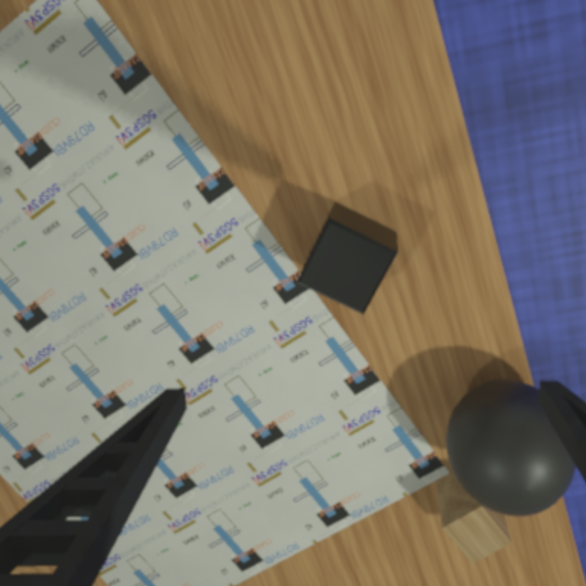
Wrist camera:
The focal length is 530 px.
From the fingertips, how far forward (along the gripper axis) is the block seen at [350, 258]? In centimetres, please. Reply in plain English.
8.3 cm from the fingertips.
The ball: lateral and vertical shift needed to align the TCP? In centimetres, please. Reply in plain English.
About 5.9 cm right and 6.3 cm down.
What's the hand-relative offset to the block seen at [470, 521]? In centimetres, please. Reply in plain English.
Travel 5.2 cm right, 12.0 cm down and 8.6 cm forward.
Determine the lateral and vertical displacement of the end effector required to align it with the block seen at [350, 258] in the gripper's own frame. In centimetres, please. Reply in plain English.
Move 0.4 cm left and 1.1 cm up to align with the block seen at [350, 258].
